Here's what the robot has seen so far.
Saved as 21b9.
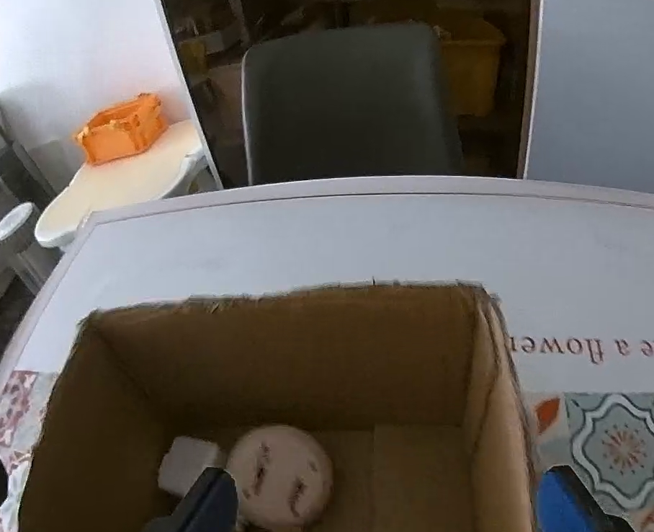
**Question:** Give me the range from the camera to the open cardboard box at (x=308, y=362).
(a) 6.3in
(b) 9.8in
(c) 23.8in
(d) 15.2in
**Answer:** (b)

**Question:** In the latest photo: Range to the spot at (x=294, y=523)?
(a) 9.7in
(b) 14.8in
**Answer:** (a)

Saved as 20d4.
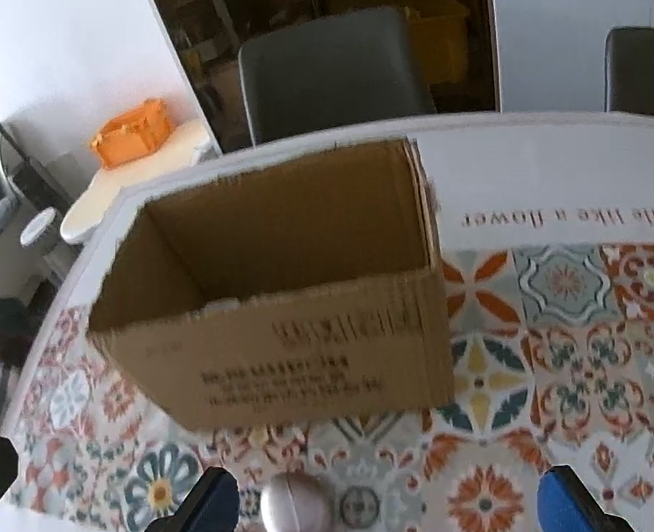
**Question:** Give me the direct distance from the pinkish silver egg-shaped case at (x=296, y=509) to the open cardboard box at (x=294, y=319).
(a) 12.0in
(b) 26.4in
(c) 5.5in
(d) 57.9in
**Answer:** (c)

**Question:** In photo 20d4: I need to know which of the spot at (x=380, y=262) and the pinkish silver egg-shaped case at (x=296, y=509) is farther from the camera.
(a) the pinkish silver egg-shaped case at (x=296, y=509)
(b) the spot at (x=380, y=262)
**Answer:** (b)

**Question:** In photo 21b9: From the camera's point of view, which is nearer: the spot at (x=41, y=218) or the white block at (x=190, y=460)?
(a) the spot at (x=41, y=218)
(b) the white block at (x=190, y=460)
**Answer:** (b)

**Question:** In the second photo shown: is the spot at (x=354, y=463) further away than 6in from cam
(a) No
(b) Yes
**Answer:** (b)

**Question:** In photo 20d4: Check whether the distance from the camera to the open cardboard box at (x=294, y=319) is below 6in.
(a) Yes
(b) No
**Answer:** (b)

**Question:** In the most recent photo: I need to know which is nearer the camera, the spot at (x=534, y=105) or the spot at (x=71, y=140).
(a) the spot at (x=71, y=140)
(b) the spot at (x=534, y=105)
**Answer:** (b)

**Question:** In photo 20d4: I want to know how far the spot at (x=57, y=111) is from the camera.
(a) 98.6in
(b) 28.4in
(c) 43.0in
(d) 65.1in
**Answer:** (d)

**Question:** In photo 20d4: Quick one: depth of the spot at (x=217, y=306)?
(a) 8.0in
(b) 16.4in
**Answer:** (b)

